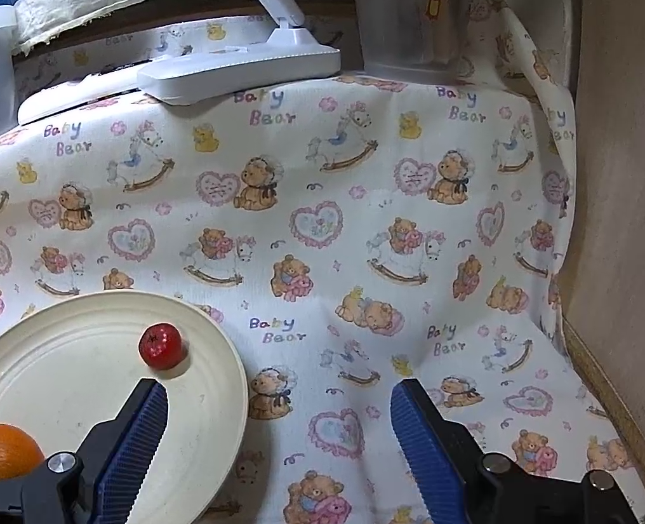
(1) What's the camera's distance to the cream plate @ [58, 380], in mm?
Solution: 197 mm
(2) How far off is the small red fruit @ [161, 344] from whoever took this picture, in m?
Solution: 0.21 m
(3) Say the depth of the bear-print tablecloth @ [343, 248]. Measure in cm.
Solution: 27 cm
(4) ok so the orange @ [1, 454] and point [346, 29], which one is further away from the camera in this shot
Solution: Point [346, 29]
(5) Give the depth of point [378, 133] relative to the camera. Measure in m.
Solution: 0.24 m
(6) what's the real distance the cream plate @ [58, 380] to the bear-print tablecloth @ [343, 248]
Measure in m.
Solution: 0.21 m
